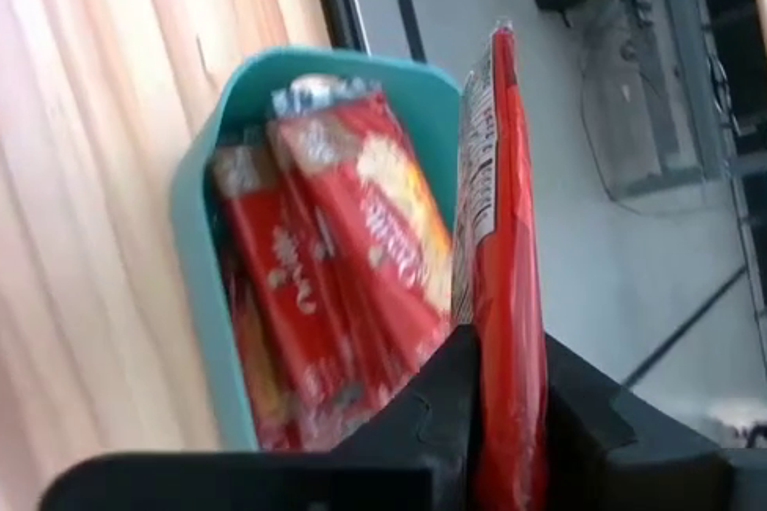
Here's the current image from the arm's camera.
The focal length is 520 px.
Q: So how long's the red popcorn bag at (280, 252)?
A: 0.15 m
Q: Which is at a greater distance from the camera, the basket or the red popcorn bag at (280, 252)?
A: the basket
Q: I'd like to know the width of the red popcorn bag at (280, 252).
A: 0.04 m
